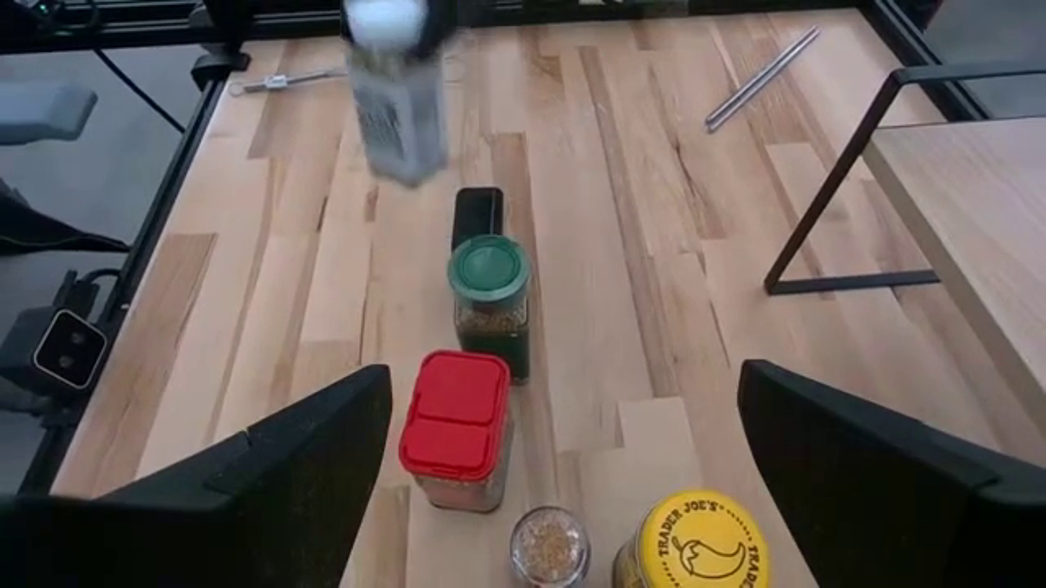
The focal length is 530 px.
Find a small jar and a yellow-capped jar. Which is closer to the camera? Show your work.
Small jar: at (549, 549), depth: about 25.0 cm
Yellow-capped jar: at (695, 547), depth: about 20.3 cm
Compare the depths: 20.3 < 25.0
Closer: yellow-capped jar
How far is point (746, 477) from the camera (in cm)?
32.5
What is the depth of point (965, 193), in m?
0.253
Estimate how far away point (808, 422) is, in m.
0.085
